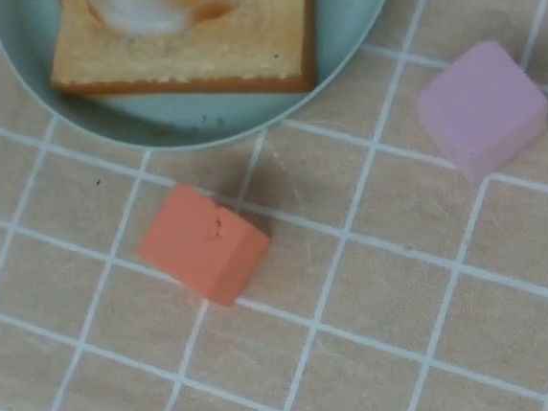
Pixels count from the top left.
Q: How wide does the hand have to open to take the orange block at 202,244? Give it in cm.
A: 4.6 cm
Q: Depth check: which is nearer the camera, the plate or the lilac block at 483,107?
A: The lilac block
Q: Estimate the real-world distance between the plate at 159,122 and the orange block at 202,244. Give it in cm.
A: 7.7 cm
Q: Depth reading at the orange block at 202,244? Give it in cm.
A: 33.8 cm
